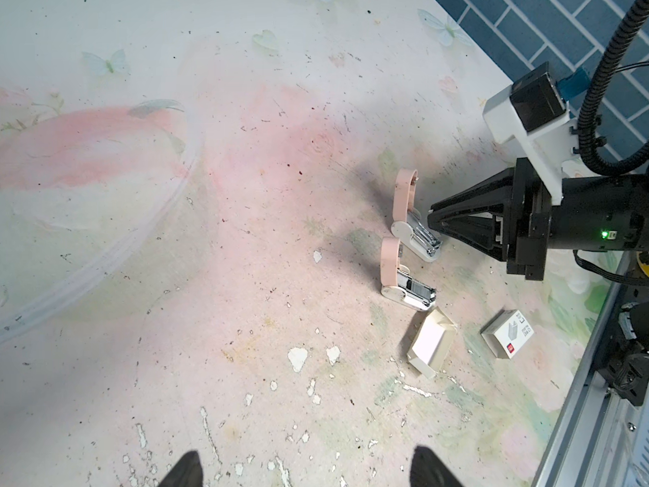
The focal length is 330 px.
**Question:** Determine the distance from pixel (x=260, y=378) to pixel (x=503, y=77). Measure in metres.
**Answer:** 0.640 m

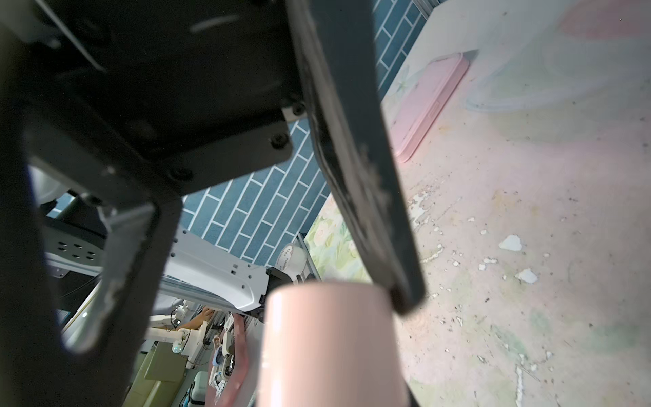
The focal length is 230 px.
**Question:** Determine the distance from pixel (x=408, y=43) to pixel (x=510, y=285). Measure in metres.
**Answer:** 0.698 m

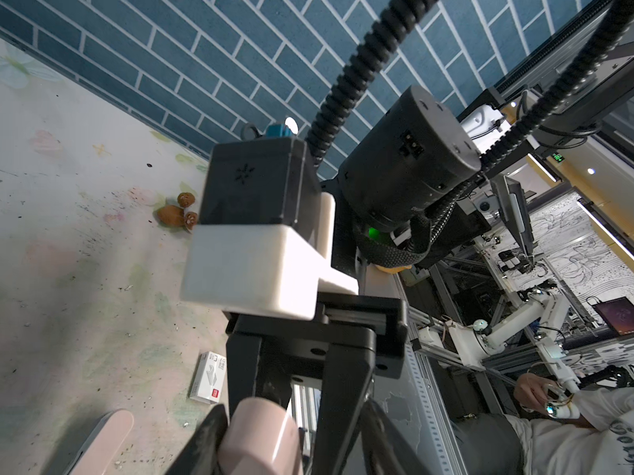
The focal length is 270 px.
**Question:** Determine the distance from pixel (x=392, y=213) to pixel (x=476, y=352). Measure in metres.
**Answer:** 1.025 m

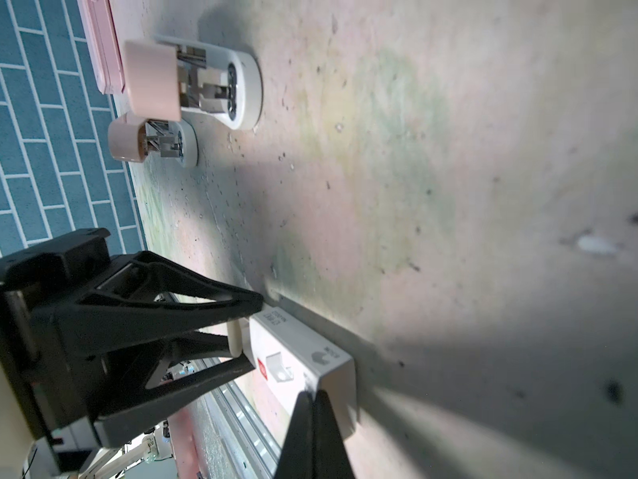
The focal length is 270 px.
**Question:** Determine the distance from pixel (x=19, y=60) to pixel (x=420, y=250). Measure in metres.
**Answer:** 0.823 m

